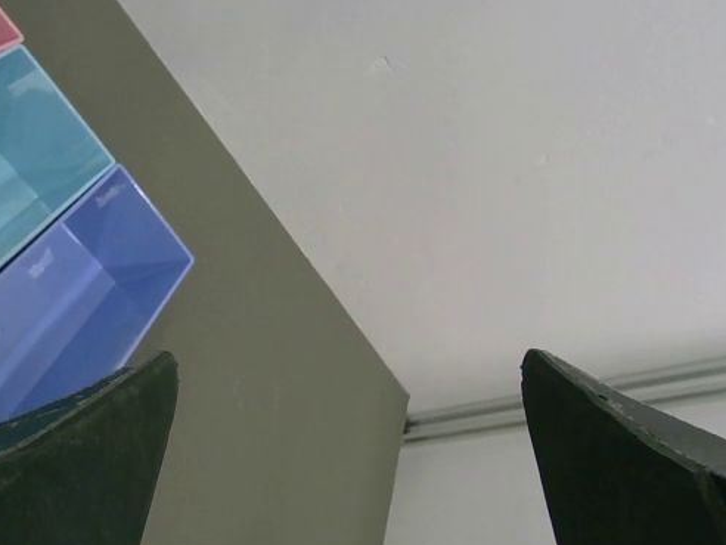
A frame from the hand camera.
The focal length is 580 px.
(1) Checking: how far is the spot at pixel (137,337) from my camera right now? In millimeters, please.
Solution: 313
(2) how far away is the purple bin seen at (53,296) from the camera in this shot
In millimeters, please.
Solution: 348
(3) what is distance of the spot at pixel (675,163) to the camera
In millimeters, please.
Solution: 473
